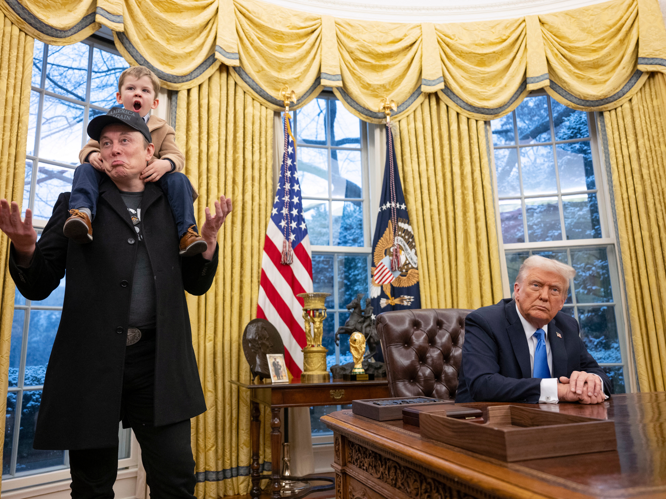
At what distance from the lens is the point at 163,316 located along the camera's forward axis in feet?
4.64

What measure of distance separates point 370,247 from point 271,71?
160 centimetres

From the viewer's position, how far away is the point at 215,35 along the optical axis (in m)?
3.70

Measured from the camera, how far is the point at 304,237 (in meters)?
3.80

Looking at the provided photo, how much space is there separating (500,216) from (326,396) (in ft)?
7.52

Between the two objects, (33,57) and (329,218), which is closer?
(33,57)

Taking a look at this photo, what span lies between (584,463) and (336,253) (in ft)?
11.5

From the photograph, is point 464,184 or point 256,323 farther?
point 464,184

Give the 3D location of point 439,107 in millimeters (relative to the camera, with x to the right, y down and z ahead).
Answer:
(900, -1200, 4331)

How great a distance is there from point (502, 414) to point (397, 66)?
374cm

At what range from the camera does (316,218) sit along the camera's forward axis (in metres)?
4.21

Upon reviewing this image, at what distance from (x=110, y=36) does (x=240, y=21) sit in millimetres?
938

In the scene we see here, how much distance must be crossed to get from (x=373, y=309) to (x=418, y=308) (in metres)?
0.33

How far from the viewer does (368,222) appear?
4.31 m

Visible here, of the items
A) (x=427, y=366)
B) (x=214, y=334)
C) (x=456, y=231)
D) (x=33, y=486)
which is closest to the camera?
(x=427, y=366)

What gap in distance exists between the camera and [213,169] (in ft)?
11.8

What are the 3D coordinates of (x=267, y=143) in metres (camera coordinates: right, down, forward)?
(-0.50, -0.81, 3.89)

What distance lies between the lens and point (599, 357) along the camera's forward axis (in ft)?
13.6

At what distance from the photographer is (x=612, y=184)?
13.7 feet

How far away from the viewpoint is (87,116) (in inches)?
134

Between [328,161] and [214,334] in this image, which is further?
[328,161]

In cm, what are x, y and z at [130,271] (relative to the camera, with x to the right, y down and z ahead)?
(-57, 6, 141)

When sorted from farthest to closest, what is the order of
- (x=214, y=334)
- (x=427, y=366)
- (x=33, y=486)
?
(x=214, y=334)
(x=33, y=486)
(x=427, y=366)
